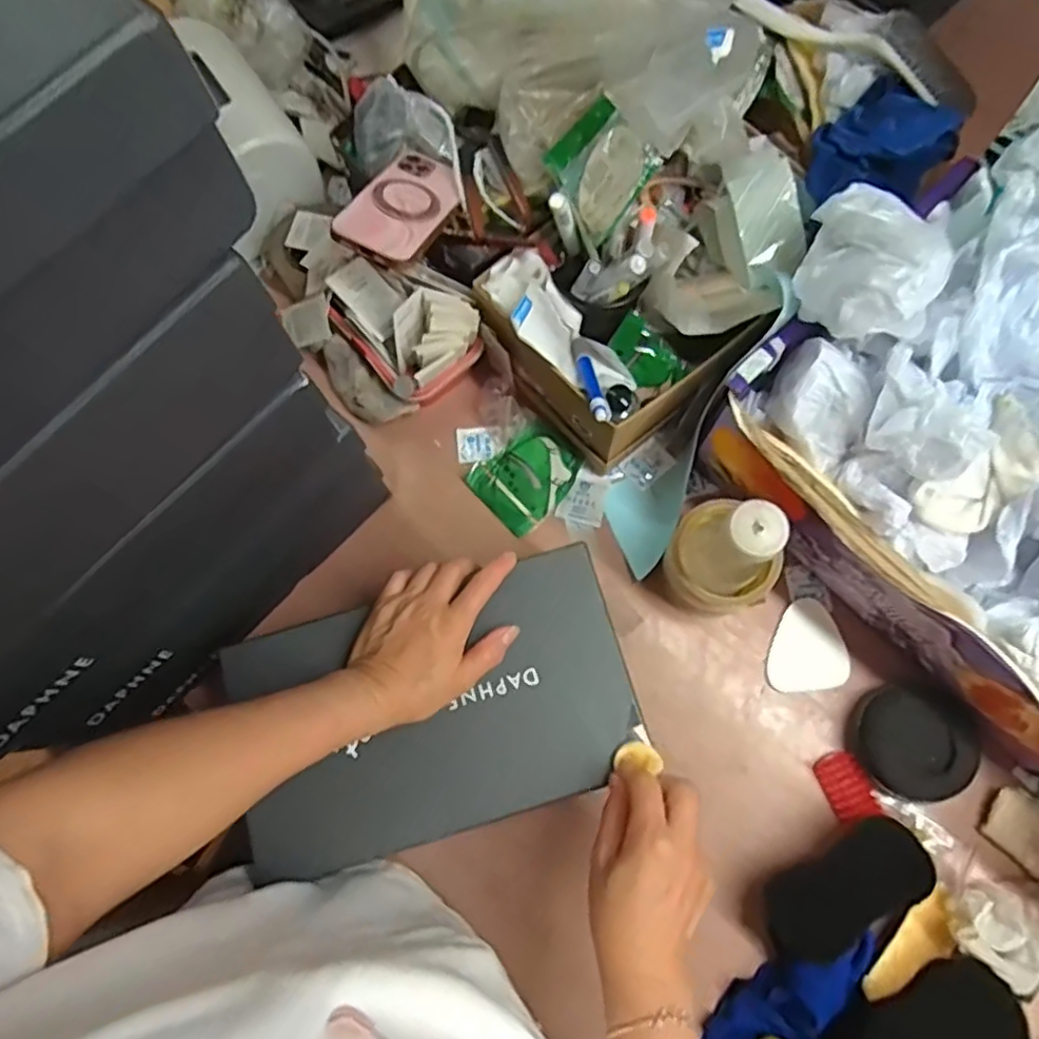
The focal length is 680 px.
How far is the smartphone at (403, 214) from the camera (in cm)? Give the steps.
Opposite edges: (361, 252), (449, 166)
True span parallel to the image plane ~ 10.7 cm
Span in the image = sqrt((449 - 361)**2 + (252 - 166)**2) = 123 px
Depth = focal length * true span / span in the image = 680 * 10.7 / 123 = 59.2 cm
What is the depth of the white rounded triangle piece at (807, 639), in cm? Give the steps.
Opposite edges: (807, 597), (807, 693)
True span parallel to the image plane ~ 8.5 cm
Span in the image = 693 - 597 = 96 px
Depth = focal length * true span / span in the image = 680 * 8.5 / 96 = 60.2 cm
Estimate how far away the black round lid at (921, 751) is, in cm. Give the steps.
Opposite edges: (845, 743), (981, 743)
True span parallel to the image plane ~ 11.1 cm
Span in the image = 981 - 845 = 136 px
Depth = focal length * true span / span in the image = 680 * 11.1 / 136 = 55.5 cm
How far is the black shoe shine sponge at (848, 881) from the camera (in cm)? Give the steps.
Opposite edges: (769, 945), (922, 846)
True span parallel to the image plane ~ 14.0 cm
Span in the image = sqrt((922 - 769)**2 + (945 - 846)**2) = 182 px
Depth = focal length * true span / span in the image = 680 * 14.0 / 182 = 52.3 cm
